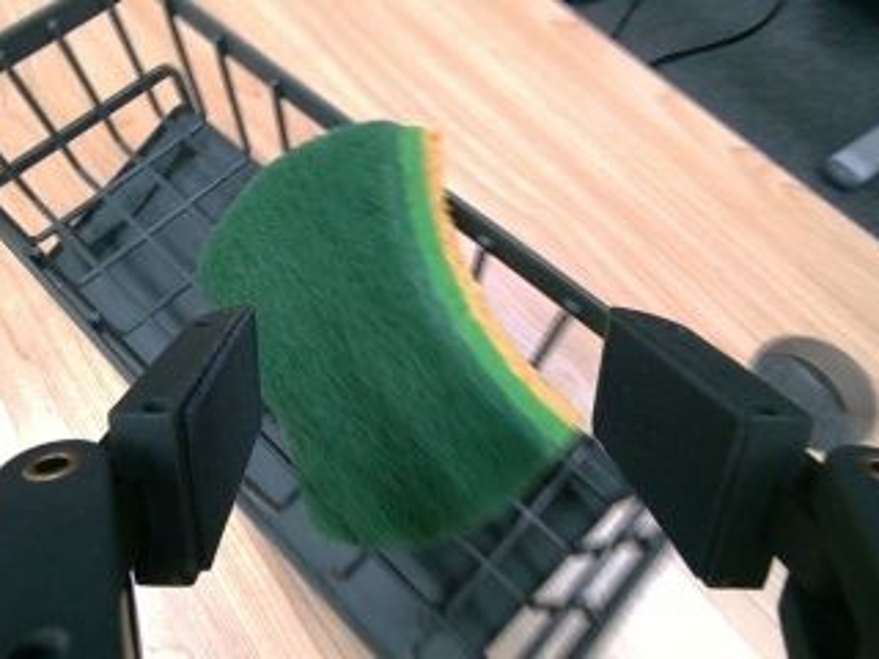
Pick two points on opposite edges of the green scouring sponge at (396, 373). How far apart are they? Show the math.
Actual size ≈ 10.0 cm
Edge pixels: (285, 157), (474, 526)
Apparent size = √((474 - 285)² + (526 - 157)²) = 415 px
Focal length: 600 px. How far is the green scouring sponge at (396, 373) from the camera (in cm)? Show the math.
Distance = focal length · actual size / apparent size = 600 · 10.0 / 415 = 14.5 cm
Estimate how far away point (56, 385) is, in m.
0.242
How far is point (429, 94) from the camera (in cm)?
31.2
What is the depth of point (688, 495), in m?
0.076
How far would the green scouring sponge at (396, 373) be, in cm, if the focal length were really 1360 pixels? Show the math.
Distance = focal length · actual size / apparent size = 1360 · 10.0 / 415 = 32.8 cm
